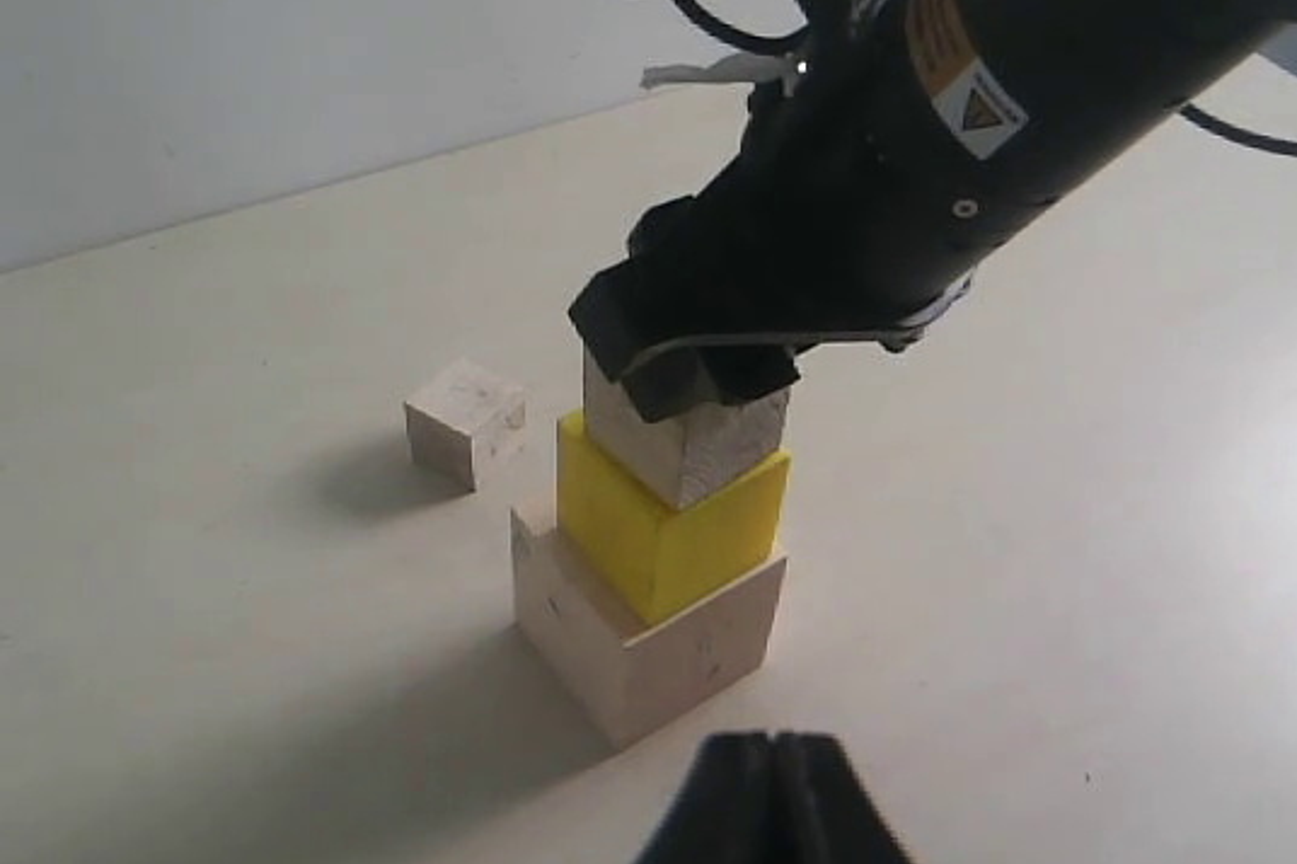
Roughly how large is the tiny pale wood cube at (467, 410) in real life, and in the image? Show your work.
Physical span ≈ 5.3 cm
Edges: (436, 470), (488, 372)
Apparent span = √((488 − 436)² + (470 − 372)²) = 111 px
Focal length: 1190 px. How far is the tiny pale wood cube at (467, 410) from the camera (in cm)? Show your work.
Depth = focal length × physical span / apparent span = 1190 × 5.3 / 111 = 56.8 cm
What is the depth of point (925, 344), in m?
0.68
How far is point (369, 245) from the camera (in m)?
0.68
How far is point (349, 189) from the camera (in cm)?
71.1
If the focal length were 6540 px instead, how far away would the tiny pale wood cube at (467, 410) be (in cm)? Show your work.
Depth = focal length × physical span / apparent span = 6540 × 5.3 / 111 = 312.3 cm
